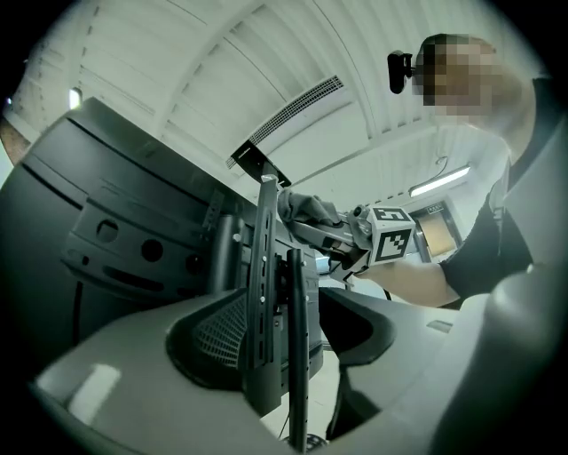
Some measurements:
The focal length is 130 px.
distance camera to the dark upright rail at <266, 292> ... 282 millimetres
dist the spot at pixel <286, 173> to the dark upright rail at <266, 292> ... 1471 millimetres
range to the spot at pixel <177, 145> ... 1338 millimetres
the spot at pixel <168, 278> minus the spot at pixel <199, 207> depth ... -158 millimetres
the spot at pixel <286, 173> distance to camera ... 1538 millimetres
